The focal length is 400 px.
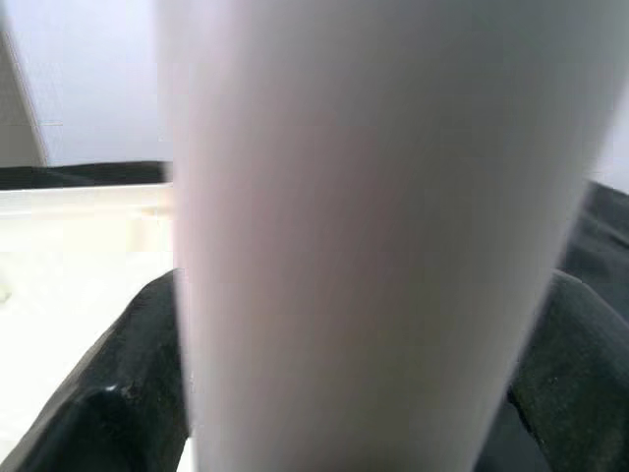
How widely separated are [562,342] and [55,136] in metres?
0.607

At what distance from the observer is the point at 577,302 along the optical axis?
65mm

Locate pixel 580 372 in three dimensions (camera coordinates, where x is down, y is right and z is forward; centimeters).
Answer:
(2.3, 4.2, 6.4)

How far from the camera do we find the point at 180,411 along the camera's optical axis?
0.066 metres

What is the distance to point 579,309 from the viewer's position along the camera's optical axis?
64 mm

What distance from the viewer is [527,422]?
0.246 feet

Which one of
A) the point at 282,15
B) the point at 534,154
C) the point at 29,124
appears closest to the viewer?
the point at 282,15

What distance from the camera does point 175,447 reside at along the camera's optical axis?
2.53 inches

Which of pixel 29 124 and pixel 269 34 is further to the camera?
pixel 29 124

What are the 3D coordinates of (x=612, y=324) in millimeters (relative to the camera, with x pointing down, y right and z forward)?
(15, 47, 63)

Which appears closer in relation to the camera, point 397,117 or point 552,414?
point 397,117

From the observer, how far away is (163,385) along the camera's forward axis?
0.205 ft

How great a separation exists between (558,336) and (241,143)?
0.195 feet

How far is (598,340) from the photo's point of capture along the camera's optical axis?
0.201 feet

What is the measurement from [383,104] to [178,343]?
0.165 feet

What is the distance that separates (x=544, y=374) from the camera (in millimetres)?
68

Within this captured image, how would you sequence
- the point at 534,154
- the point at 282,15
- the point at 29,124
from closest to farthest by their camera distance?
the point at 282,15, the point at 534,154, the point at 29,124

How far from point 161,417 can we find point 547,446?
6.5 centimetres

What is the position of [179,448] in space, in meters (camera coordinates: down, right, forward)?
(0.036, -0.022, 0.066)

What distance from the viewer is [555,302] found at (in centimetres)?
6.6

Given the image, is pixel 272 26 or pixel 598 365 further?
pixel 598 365
